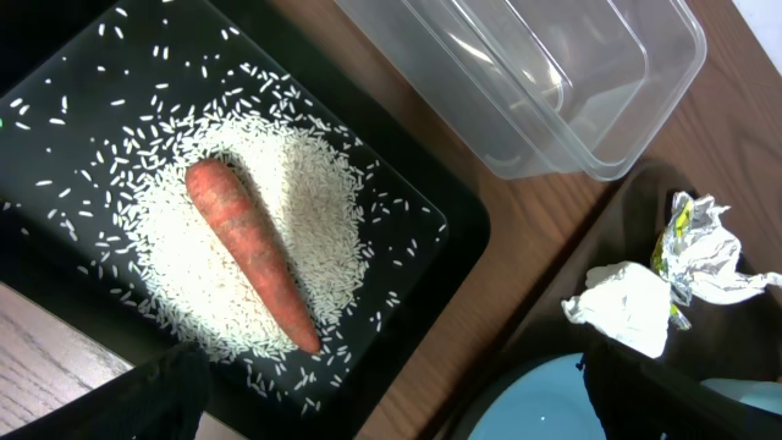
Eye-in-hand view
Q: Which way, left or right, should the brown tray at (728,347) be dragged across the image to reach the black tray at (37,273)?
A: Left
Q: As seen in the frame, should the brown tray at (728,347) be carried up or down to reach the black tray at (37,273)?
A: Up
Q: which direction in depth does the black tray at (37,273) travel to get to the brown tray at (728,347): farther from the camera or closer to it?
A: Farther
